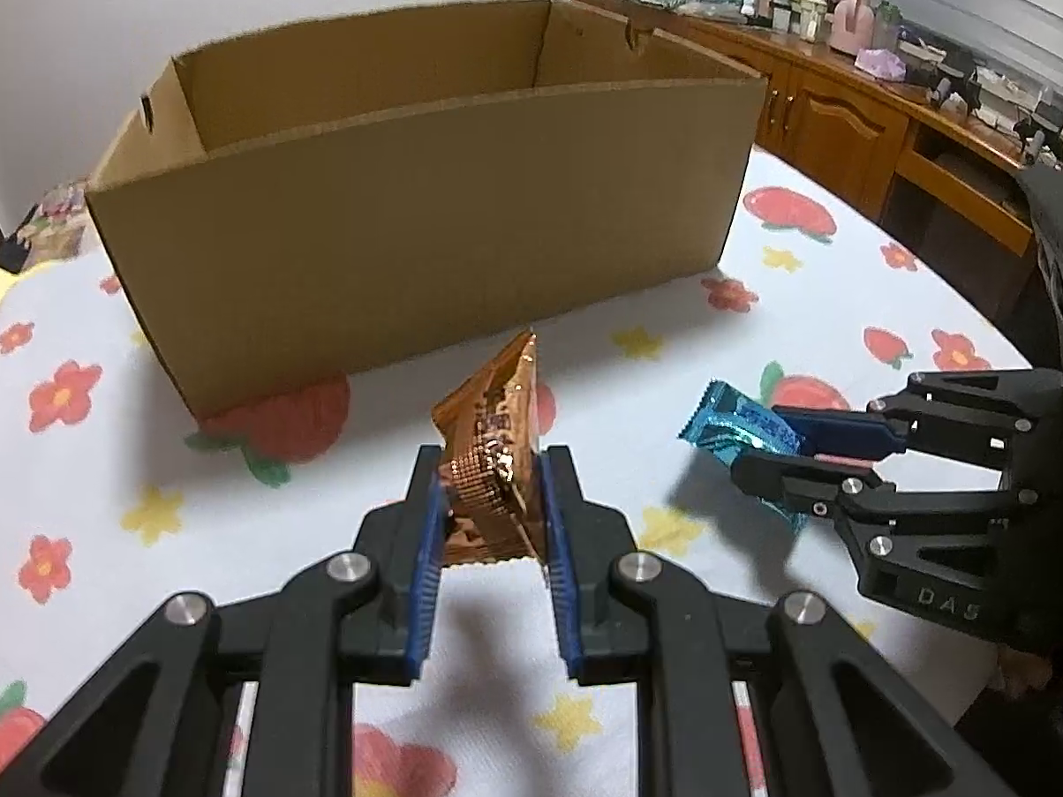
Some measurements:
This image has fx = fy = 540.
Operator: Which is more likely to get stuck when fed through a small hole, the cardboard box at pixel (312,200) or the brown-gold snack packet at pixel (489,428)?
1: the cardboard box
2: the brown-gold snack packet
Robot: 1
Operator: Going by the picture, should the cardboard box at pixel (312,200) be shifted right or left to make it less off-centre?
1: left
2: right
Robot: 2
Operator: If a pan meant to centre the blue packet at pixel (729,424) went the right way but far too far, which edge of the view would the blue packet at pixel (729,424) drift toward, right or left?
1: left
2: right
Robot: 1
Operator: Would a gripper entering from the left border of the photo reach the blue packet at pixel (729,424) sooner than one entering from the right border?
1: yes
2: no
Robot: 2
